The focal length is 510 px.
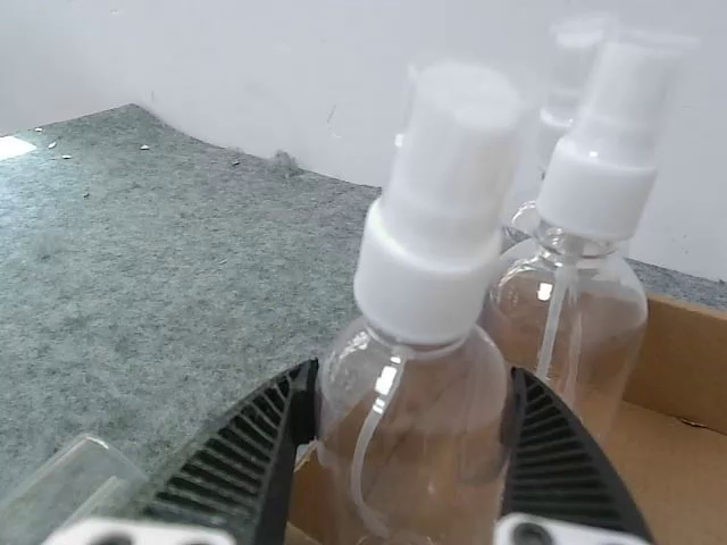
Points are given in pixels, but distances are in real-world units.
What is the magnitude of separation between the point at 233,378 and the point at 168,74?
38.0cm

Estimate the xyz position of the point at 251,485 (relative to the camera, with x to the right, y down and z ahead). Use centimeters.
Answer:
(-2.1, 3.6, 8.8)

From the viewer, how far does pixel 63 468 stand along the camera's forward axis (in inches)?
7.46

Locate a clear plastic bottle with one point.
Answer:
[415,449]

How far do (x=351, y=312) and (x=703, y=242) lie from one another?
0.721 ft

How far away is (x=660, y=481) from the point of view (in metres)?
0.192

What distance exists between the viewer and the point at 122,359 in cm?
24.0

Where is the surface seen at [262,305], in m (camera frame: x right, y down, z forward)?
(-0.062, 0.018, 0.283)

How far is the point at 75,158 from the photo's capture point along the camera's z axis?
448 mm

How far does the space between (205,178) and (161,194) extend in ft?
0.141

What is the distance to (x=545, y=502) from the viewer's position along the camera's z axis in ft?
0.271

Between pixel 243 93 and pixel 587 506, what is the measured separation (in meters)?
0.450

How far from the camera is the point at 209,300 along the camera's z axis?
284 millimetres

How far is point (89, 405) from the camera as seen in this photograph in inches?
8.48

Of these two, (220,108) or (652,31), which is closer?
(652,31)

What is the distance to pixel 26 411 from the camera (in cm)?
21.0

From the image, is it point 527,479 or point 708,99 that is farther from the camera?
point 708,99

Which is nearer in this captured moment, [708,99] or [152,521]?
[152,521]
